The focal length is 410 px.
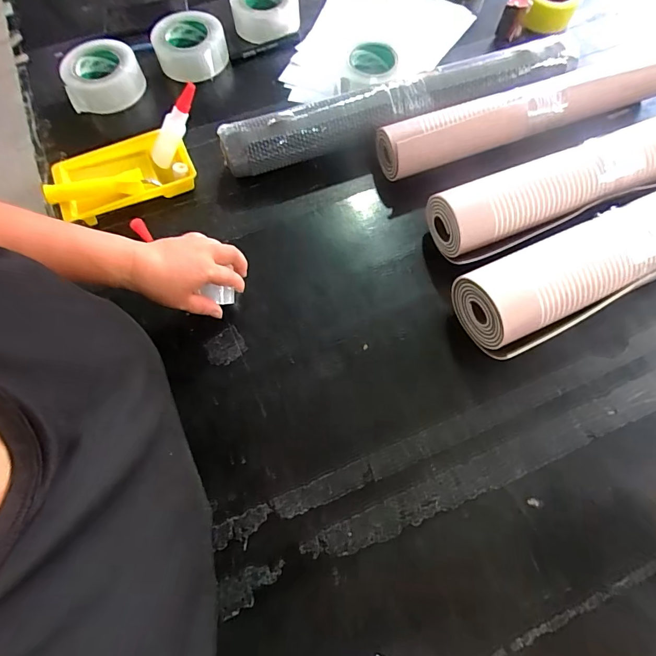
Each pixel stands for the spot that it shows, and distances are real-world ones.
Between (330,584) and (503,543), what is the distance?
0.196 metres

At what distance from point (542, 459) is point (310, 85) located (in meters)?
0.742

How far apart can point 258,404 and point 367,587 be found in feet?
0.789

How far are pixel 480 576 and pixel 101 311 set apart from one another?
0.451m

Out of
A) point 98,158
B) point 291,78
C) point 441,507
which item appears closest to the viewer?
point 441,507

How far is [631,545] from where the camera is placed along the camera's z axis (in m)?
0.466

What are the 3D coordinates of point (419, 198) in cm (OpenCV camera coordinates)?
(14.6, -20.7, 66.0)

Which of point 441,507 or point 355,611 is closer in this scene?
point 355,611

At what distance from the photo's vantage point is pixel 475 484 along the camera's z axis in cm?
48.9

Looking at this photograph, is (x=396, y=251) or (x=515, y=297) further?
(x=396, y=251)

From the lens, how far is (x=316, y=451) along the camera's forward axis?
508 millimetres

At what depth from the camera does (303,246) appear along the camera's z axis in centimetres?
62.7

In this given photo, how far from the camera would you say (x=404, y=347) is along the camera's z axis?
0.557m

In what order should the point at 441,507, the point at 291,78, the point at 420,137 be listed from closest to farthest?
1. the point at 441,507
2. the point at 420,137
3. the point at 291,78

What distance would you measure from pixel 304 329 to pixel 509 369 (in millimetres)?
276

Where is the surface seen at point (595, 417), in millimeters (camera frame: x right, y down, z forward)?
(337, 112, 519)

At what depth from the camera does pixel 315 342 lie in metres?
0.557

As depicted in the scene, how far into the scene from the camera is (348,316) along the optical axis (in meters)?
0.571

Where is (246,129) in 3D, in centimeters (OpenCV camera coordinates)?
(-12.3, -29.9, 62.1)

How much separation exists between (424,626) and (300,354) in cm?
32.7

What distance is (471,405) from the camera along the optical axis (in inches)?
20.74

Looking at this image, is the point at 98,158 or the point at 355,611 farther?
the point at 98,158

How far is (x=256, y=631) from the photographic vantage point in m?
0.433
